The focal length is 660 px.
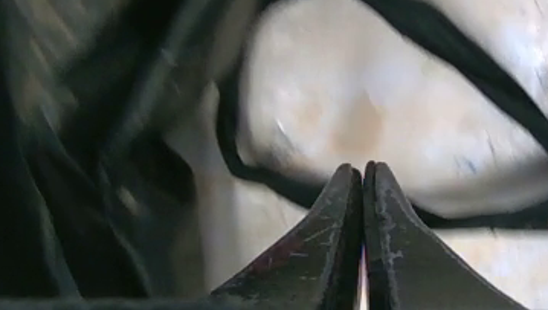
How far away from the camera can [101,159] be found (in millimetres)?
167

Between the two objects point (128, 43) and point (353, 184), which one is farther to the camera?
point (128, 43)

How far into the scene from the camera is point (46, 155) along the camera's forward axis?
0.164m

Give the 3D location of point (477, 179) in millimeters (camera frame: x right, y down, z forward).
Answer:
(63, 8, 199)

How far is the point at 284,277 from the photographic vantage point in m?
0.086

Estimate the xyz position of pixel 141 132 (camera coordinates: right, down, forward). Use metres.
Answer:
(-0.031, -0.006, 0.164)

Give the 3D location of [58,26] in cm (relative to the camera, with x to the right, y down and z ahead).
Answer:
(-4.7, -2.9, 15.5)

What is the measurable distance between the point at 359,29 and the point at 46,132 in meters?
0.087

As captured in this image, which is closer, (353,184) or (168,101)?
(353,184)

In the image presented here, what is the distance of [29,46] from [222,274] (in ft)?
0.323

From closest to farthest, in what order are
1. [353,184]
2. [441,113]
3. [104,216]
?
[353,184] → [104,216] → [441,113]

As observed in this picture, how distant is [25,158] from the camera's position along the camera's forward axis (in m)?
0.166

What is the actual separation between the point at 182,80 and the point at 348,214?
6.3 cm

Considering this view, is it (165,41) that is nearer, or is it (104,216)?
(165,41)

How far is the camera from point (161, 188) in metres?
0.181

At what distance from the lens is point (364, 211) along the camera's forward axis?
113 mm

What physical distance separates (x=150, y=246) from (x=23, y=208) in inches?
1.25

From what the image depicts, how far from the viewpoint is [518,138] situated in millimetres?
193

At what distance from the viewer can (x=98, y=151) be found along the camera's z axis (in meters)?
0.166

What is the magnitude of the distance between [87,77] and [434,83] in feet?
0.315

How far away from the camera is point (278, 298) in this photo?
0.258 feet

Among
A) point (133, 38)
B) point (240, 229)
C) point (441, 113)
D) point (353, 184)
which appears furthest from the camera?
point (240, 229)

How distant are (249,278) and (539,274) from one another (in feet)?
0.490
